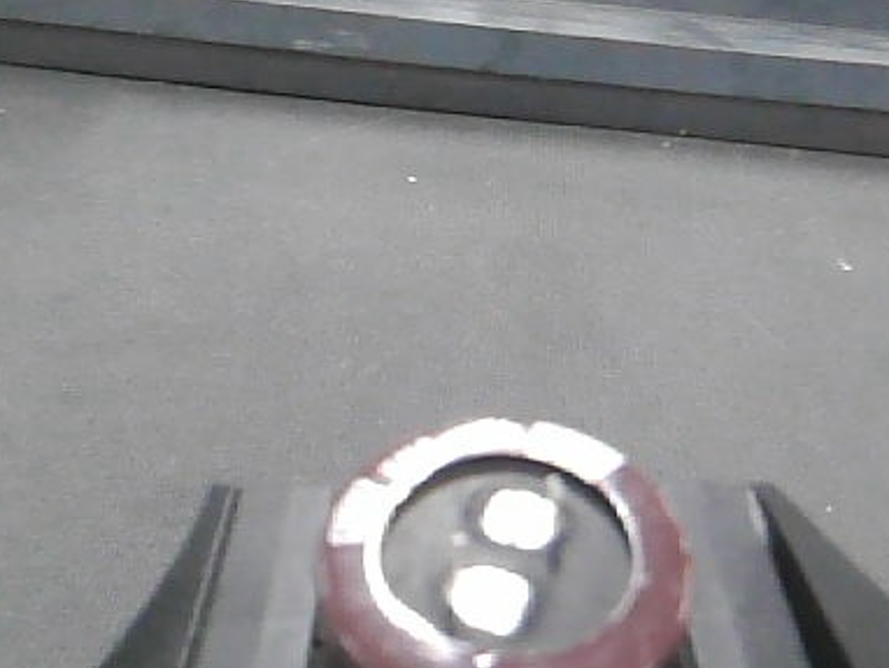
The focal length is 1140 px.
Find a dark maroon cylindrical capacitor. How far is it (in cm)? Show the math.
Position in the image: (503, 566)
Endpoints: (324, 635), (683, 635)
Size in pixels = 683 - 324 = 359 px
Physical size: about 2.6 cm
Distance = focal length * physical size / size in pixels = 1140 * 2.6 / 359 = 8.3 cm
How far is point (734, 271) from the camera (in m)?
0.75
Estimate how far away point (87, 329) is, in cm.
64.1
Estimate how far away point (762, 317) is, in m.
0.71
